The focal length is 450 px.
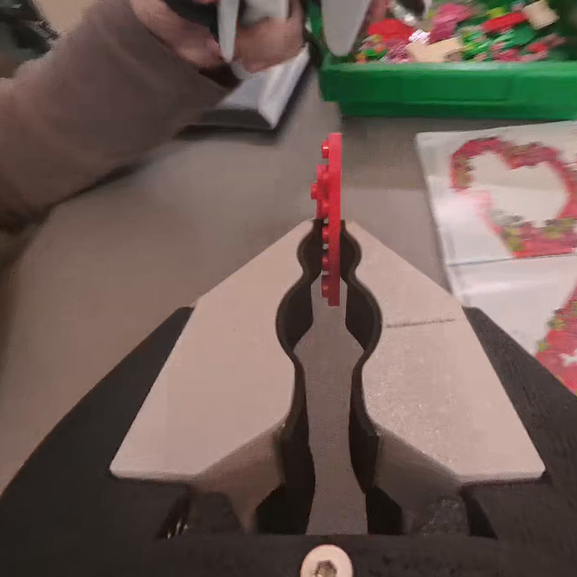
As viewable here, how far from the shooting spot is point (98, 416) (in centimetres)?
7.8

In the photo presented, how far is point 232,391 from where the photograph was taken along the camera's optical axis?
0.261ft

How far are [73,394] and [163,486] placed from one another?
221mm

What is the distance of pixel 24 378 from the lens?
0.903 ft

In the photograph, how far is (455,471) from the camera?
0.064 metres

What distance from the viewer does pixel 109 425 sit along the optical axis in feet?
0.249

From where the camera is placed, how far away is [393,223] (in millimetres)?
289

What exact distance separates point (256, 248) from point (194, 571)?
0.253 metres

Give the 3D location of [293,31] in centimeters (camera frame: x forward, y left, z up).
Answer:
(22.1, -0.4, 13.0)

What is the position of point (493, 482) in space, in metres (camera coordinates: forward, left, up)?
(0.063, -0.029, -0.027)

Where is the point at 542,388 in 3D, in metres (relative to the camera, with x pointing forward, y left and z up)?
(0.074, -0.044, -0.017)

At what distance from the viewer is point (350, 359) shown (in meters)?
0.241

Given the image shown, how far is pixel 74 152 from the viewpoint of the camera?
32.8 centimetres

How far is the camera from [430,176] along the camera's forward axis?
0.304 metres
